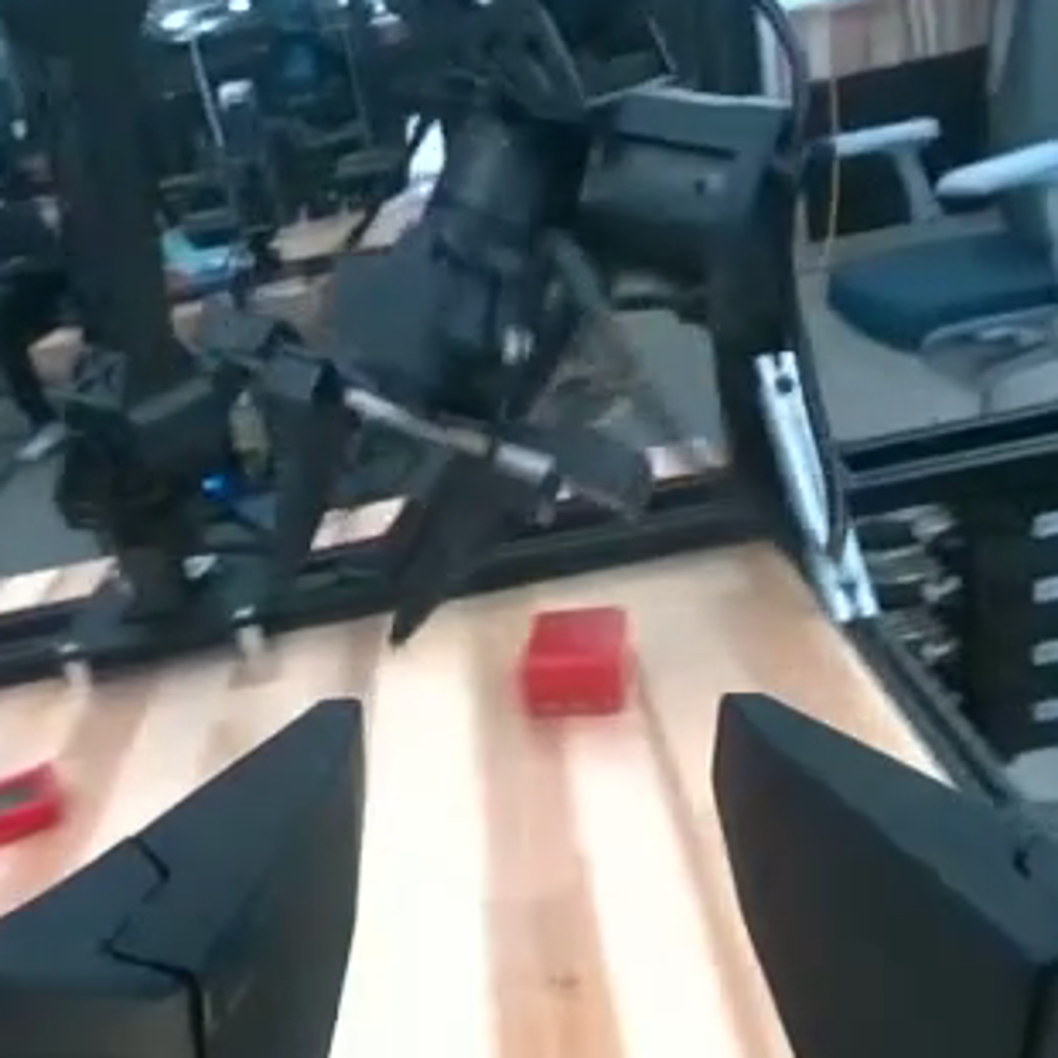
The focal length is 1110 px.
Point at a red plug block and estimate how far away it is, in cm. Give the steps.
Pixel: (578, 639)
Edge pixels: (523, 662), (629, 662)
Size in the image = 629 − 523 = 106 px
Physical size ≈ 4.9 cm
Distance = focal length × physical size / size in the image = 1110 × 4.9 / 106 = 51.3 cm
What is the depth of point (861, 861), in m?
0.076
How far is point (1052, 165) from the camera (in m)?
1.813
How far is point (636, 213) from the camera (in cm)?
38.7
